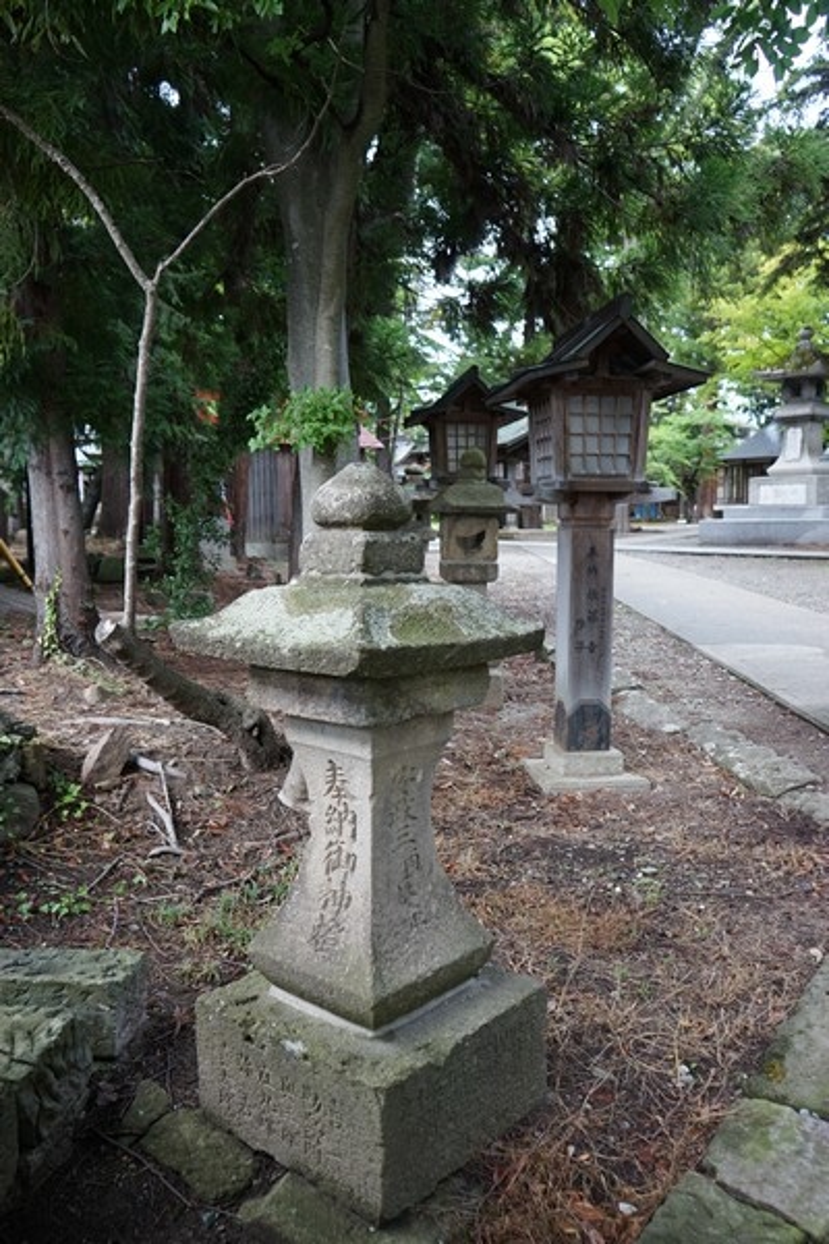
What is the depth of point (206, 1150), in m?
2.100
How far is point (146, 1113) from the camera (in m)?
2.215
